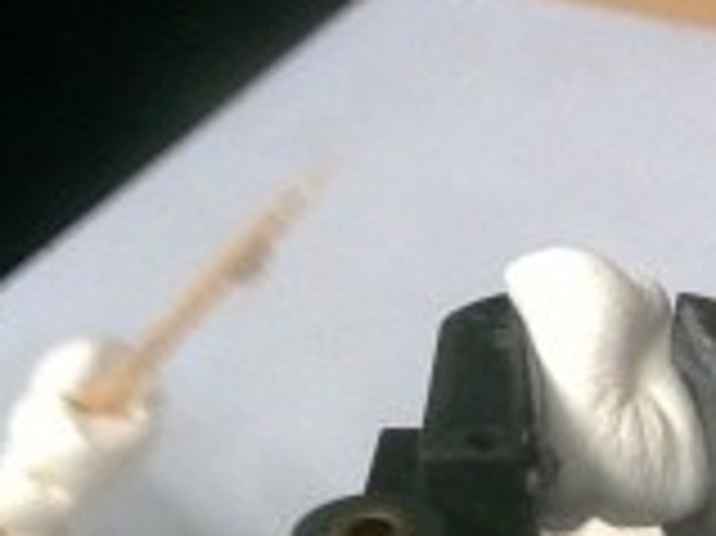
For the marshmallow at (601, 394) versus pixel (367, 457), the deeper object is pixel (367, 457).
Ranking pixel (443, 254) and pixel (470, 74) by depth, the farther comes out as pixel (470, 74).
Measured from the camera, pixel (547, 6) is 484 mm away.
Pixel (700, 137) sits 363 mm from the camera.
